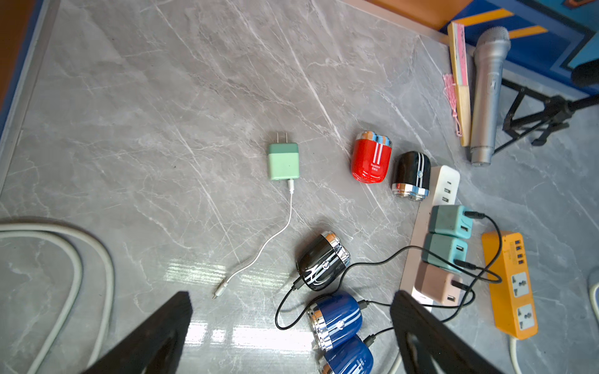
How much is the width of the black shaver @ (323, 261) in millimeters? 67 mm
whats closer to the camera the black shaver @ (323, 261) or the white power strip the black shaver
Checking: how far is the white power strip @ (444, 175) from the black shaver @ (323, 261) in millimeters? 238 mm
